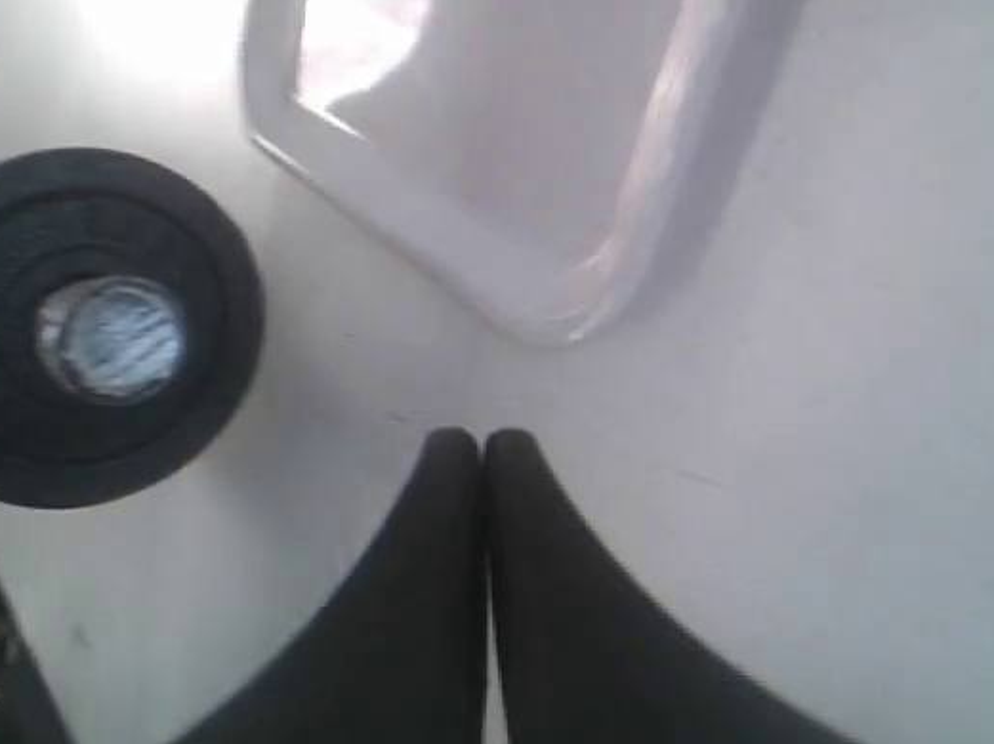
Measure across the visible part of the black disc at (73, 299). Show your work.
True size ≈ 8.6 cm
Edge pixels: (73, 149), (73, 506)
Size in pixels = 506 − 149 = 357 px
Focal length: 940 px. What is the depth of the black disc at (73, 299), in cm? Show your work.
Depth = focal length × true size / size in pixels = 940 × 8.6 / 357 = 22.6 cm
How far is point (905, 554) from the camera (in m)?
0.152
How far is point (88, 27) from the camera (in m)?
0.446
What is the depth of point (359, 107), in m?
0.272
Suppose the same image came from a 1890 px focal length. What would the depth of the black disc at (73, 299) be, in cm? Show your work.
Depth = focal length × true size / size in pixels = 1890 × 8.6 / 357 = 45.5 cm
